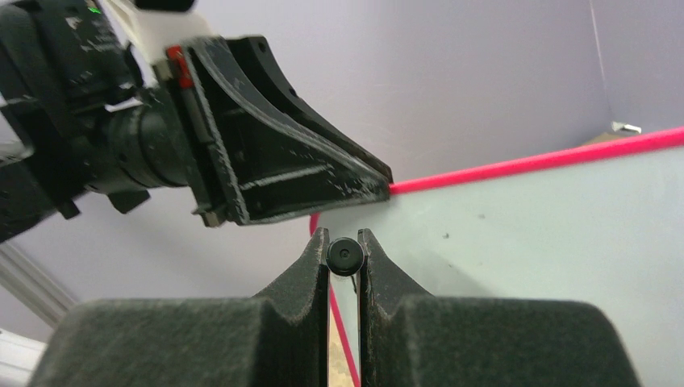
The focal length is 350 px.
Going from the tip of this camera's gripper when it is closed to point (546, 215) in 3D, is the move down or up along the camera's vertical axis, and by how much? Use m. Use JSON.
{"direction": "up", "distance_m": 0.019}

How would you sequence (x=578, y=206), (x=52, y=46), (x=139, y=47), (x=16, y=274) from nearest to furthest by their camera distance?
(x=578, y=206), (x=139, y=47), (x=52, y=46), (x=16, y=274)

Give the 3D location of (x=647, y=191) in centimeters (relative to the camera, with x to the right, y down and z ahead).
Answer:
(10.5, -0.2, 12.2)

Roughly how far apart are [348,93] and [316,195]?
1.332ft

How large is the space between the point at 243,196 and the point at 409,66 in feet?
1.492

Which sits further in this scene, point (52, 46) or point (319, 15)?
point (319, 15)

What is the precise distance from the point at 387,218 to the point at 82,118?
0.195 meters

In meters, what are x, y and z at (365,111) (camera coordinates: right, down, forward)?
(0.028, -0.143, 0.579)

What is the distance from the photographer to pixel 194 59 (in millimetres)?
168

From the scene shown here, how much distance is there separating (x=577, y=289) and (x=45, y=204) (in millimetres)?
296

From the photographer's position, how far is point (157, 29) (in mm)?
173

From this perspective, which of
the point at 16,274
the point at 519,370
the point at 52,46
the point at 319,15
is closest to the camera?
the point at 519,370

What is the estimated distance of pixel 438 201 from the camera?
0.576 ft

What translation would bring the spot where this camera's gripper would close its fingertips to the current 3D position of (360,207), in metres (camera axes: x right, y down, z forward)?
(0.009, -0.021, 0.059)

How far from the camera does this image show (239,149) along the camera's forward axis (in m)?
0.189

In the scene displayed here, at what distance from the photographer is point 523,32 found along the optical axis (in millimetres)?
571

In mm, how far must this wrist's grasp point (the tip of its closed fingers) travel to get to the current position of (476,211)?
66

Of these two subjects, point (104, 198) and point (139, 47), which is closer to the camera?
point (139, 47)

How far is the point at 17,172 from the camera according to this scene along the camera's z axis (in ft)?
0.684

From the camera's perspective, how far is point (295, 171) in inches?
7.51

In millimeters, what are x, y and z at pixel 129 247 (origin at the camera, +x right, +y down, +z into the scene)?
(-381, 84, 603)

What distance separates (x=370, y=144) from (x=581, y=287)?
48.2 centimetres

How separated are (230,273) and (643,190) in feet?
2.074

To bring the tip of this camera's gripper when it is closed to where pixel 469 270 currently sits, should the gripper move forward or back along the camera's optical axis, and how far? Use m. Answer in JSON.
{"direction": "forward", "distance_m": 0.022}

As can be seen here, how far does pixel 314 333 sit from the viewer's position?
0.076 m

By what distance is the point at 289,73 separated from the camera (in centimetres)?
54.2
